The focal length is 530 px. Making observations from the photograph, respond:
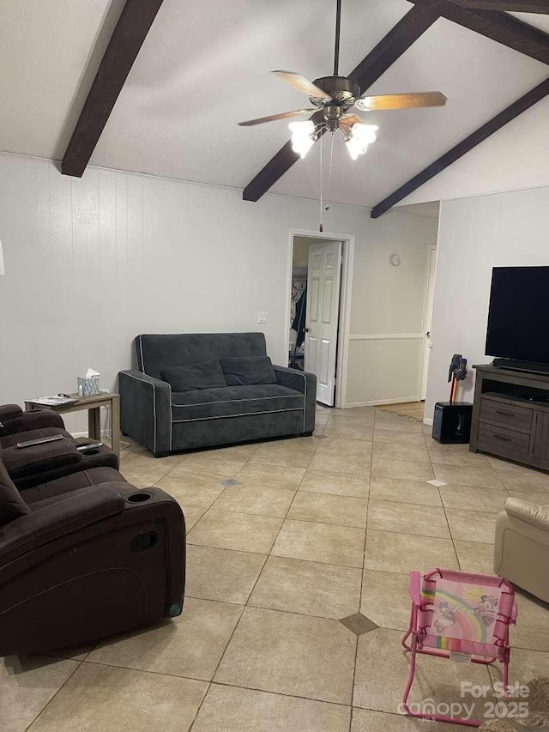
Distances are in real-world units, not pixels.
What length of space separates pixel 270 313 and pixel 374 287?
1.47 m

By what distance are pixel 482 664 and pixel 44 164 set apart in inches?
179

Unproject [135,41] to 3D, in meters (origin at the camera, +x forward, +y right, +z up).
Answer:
(3.17, -0.84, 1.95)

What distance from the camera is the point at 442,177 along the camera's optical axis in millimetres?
5551

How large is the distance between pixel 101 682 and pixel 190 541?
3.64 feet

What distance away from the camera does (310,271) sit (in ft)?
22.8

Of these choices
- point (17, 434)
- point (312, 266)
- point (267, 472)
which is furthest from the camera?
point (312, 266)

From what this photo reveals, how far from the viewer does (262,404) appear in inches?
192

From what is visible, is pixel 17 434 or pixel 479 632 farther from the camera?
pixel 17 434

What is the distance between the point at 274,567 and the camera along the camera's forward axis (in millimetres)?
2758

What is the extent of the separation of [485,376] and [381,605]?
2.81 m

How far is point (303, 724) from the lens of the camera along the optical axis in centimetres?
177

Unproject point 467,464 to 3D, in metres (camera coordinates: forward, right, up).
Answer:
(4.53, 1.66, -0.85)

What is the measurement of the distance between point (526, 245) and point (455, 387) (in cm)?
151

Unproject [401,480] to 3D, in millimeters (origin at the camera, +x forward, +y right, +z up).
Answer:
(4105, 987, -896)

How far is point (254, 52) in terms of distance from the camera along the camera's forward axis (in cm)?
360

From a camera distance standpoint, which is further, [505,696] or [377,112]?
[377,112]

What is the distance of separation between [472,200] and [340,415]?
2.71 meters

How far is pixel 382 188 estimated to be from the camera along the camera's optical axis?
5.89 meters

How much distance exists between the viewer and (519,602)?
2.52m

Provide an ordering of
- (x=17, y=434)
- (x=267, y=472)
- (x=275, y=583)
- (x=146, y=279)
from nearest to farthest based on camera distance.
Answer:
(x=275, y=583)
(x=17, y=434)
(x=267, y=472)
(x=146, y=279)

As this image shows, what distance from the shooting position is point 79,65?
340 centimetres

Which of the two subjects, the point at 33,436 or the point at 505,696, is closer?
the point at 505,696
